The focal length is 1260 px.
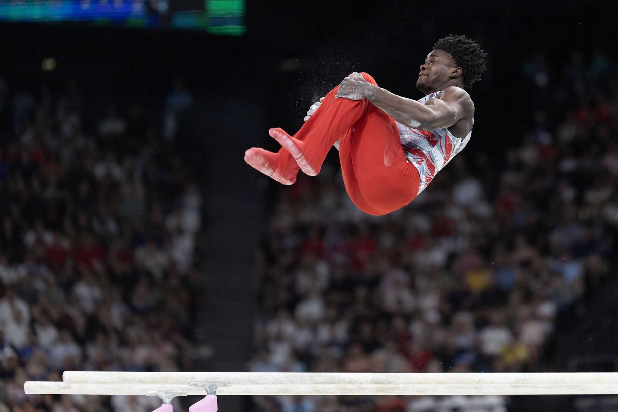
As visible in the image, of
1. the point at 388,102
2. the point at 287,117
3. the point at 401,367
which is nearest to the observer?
the point at 388,102

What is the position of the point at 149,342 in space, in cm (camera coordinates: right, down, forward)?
(-225, 193, 1773)

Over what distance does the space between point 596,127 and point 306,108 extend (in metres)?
11.7

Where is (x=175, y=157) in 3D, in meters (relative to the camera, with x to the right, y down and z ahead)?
(-2.40, -0.87, 22.64)

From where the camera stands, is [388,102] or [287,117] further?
[287,117]

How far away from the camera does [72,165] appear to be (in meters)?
21.5

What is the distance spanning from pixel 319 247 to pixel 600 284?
460 cm

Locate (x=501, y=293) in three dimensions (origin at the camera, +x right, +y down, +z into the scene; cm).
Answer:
(269, 122, 1753)

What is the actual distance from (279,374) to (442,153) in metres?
1.97

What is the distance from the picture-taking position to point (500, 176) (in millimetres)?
20031

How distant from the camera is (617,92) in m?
20.1

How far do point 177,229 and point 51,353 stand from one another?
14.9 feet

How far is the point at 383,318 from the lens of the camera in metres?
17.7

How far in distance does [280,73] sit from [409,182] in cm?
1517

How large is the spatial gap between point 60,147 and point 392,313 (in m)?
7.33

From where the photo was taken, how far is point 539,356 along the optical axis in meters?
16.4

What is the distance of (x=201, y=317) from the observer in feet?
65.0

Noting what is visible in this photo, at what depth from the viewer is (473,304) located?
57.2 feet

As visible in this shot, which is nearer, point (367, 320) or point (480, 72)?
point (480, 72)

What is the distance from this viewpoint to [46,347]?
16781 mm

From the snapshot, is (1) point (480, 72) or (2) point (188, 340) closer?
(1) point (480, 72)

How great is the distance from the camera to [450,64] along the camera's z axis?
26.3 ft

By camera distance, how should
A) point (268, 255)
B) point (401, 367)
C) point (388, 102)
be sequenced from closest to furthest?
point (388, 102)
point (401, 367)
point (268, 255)
